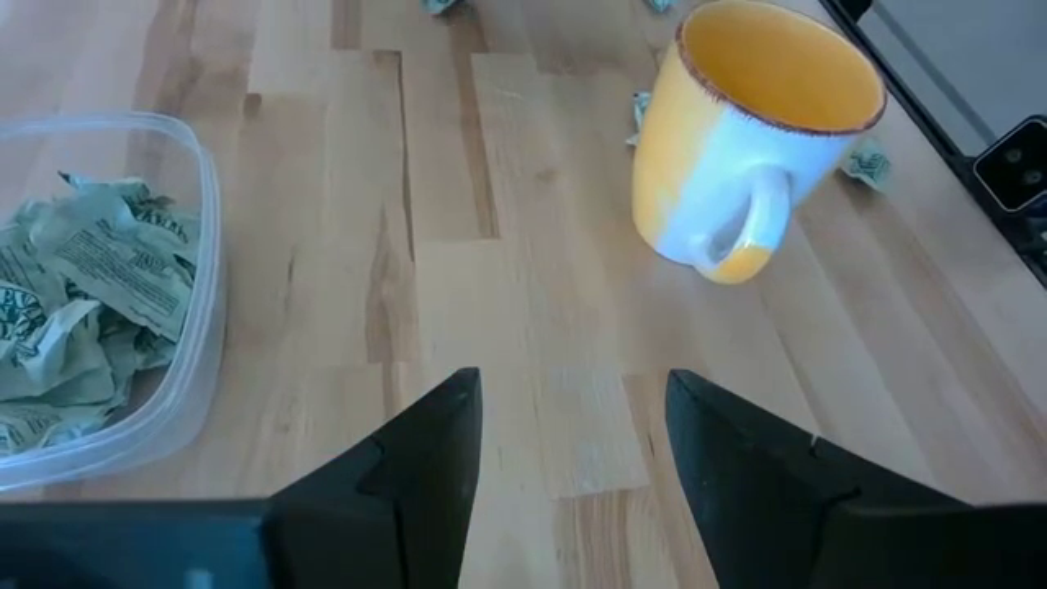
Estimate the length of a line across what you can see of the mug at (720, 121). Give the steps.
Actual span ~ 7.8 cm
Edges: (658, 72), (810, 191)
Span in the image = sqrt((810 - 658)**2 + (191 - 72)**2) = 193 px
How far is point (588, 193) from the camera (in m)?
0.296
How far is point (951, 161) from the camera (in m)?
0.360
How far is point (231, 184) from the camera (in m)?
0.264
